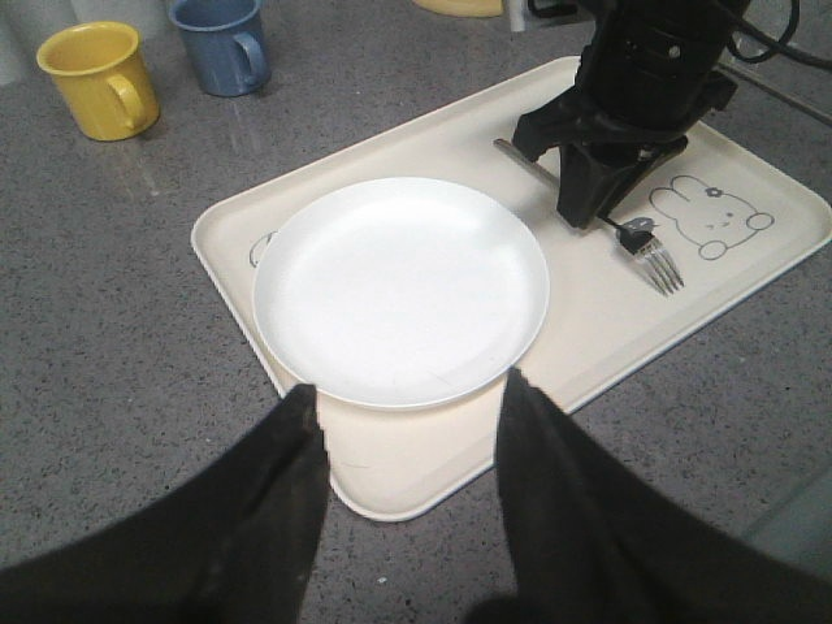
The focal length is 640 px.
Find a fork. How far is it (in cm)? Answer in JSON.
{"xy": [642, 246], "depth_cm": 40.9}
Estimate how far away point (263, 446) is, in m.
0.092
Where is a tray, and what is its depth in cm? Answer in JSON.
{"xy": [735, 220], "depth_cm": 44.1}
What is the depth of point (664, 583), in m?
0.062
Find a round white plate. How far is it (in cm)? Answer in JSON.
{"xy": [403, 286], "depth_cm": 41.2}
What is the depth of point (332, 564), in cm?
30.8
